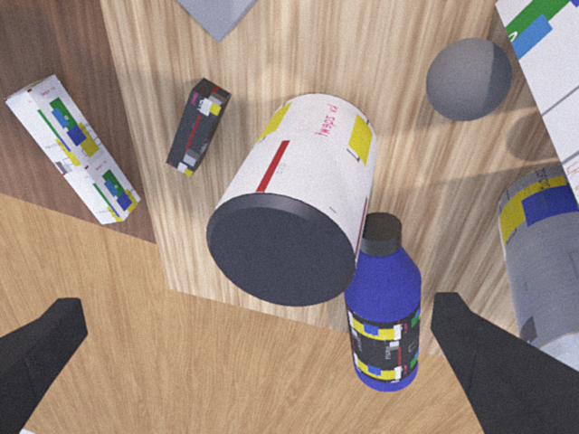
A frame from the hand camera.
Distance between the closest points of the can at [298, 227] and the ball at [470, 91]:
3.9 centimeters
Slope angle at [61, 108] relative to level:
90°
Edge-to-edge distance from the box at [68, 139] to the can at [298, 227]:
13.7 centimeters
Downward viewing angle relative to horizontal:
47°
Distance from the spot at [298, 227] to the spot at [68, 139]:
21.4 centimeters
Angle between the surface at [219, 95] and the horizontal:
90°
